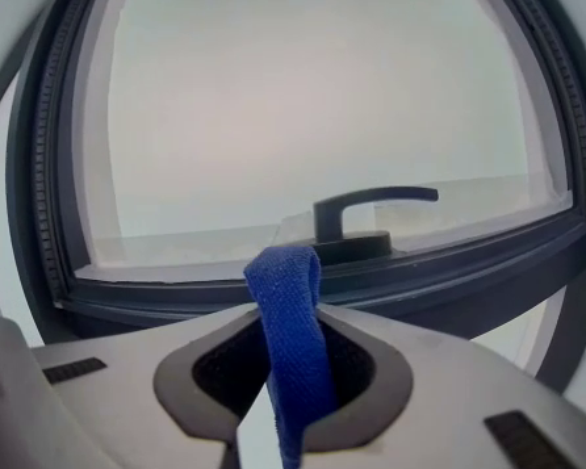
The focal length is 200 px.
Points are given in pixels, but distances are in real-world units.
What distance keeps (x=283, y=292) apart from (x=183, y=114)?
0.25m

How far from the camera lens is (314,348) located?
0.08 meters

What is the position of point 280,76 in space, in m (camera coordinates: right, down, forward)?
(-0.013, -0.179, 0.184)

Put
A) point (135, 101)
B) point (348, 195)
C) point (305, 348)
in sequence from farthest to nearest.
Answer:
point (135, 101) → point (348, 195) → point (305, 348)

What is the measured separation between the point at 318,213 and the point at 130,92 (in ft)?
1.07

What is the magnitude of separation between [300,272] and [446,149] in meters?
0.23

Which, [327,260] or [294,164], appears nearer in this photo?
[327,260]

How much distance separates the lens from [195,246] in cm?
23.6

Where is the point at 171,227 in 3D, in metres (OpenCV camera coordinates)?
(-0.158, -0.006, 0.234)

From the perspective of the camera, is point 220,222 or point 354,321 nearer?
point 354,321

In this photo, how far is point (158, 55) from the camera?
0.598 feet

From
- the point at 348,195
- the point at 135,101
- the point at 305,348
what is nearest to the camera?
the point at 305,348

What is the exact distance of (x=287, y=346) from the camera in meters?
0.08

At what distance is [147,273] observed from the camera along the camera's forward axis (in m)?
0.22

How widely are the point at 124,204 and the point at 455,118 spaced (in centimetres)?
45.9

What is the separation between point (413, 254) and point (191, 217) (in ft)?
0.82

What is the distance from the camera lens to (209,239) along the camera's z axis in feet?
0.76

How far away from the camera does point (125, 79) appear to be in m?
0.19

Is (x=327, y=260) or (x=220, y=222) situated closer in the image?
(x=327, y=260)

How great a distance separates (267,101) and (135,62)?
0.24 m

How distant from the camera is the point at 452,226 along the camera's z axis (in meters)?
0.21

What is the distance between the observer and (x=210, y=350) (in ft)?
0.21

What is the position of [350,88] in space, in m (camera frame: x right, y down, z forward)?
(0.066, -0.161, 0.181)
